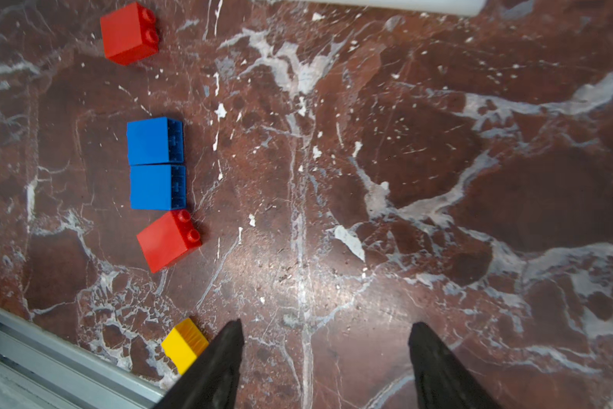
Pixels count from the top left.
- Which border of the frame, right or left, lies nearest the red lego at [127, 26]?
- left
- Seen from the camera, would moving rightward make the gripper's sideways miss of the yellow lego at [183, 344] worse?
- yes
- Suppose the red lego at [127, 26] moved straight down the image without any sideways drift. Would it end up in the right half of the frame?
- no
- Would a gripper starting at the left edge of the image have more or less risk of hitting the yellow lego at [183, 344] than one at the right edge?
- more
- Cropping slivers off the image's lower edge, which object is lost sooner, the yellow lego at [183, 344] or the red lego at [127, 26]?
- the yellow lego
